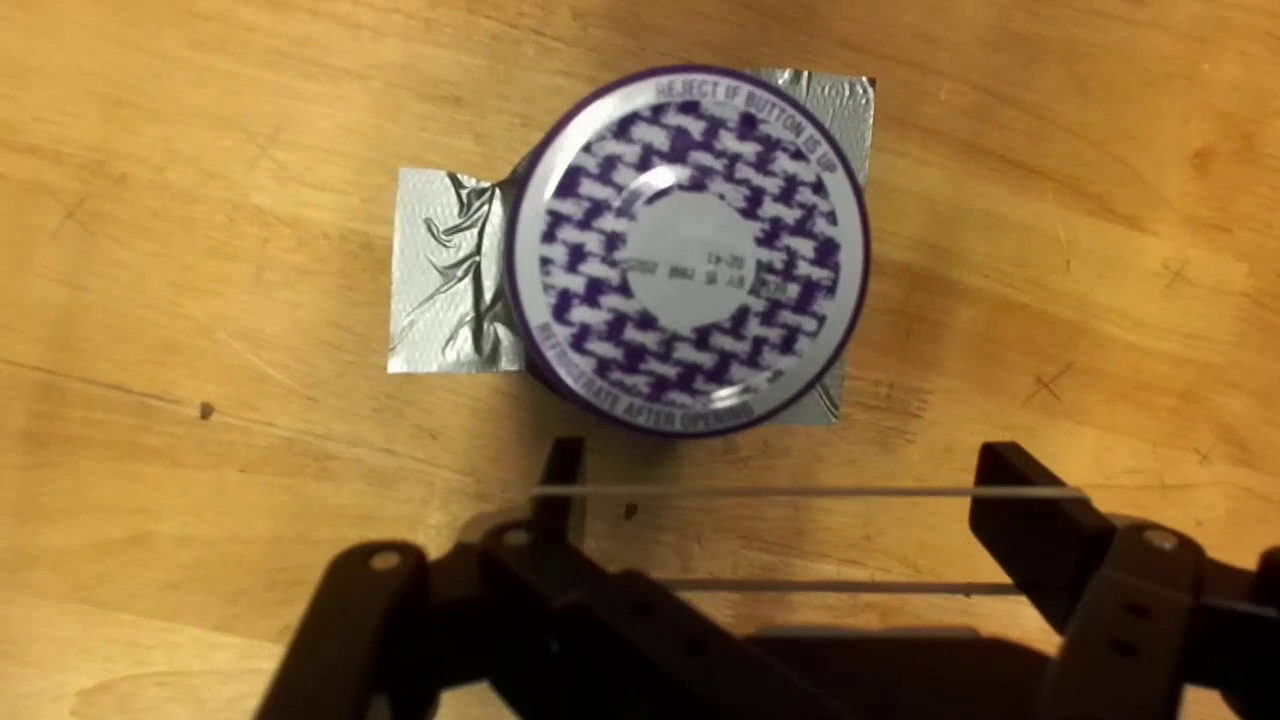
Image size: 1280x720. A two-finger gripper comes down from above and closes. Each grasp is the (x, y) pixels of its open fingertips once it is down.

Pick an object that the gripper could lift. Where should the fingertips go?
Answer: [[641, 51], [696, 455]]

